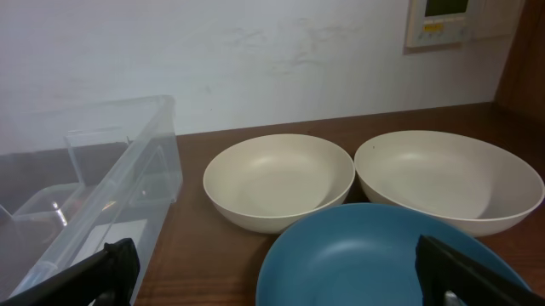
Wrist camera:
The bowl @ (x=281, y=177) sits 344 mm from the gripper's fingertips.
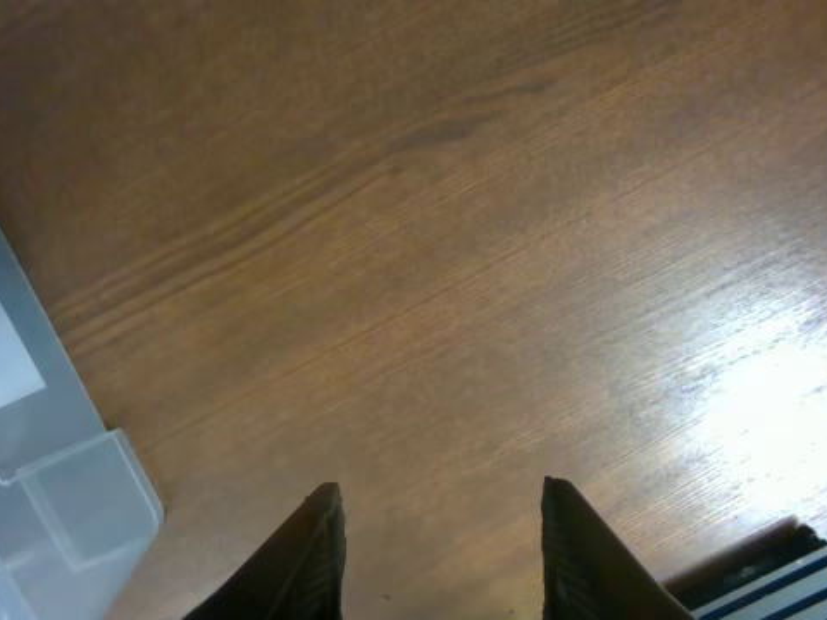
The container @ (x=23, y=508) sits 376 mm from the gripper's fingertips.
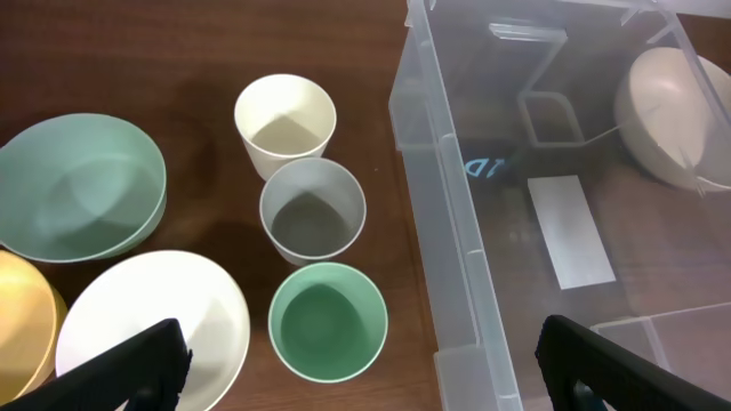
The yellow bowl @ (x=31, y=303) sits 312 mm from the gripper's fingertips.
